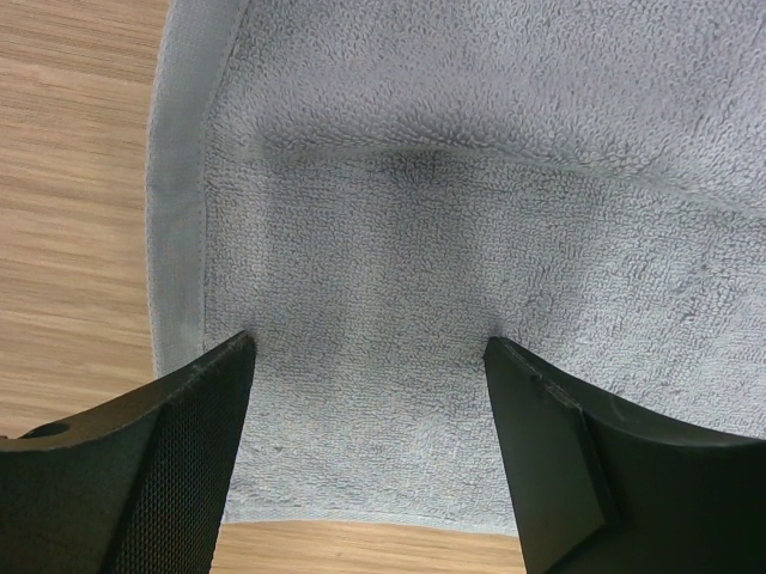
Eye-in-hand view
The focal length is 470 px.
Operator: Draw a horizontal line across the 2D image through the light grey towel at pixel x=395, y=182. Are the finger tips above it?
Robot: no
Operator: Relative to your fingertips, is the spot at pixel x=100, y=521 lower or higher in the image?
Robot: lower
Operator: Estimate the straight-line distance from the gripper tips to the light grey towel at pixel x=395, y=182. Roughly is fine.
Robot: 2 inches
